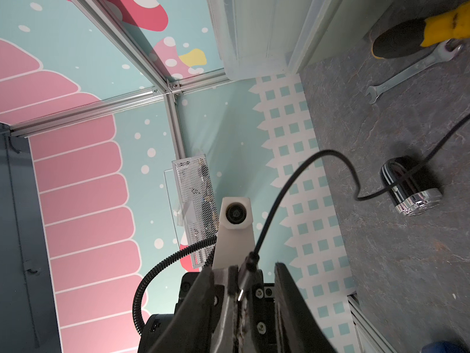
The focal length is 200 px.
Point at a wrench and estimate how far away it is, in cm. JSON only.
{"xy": [441, 55], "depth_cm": 19.7}
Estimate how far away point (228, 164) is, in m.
0.659
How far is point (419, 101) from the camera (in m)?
0.236
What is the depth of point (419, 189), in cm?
23.7
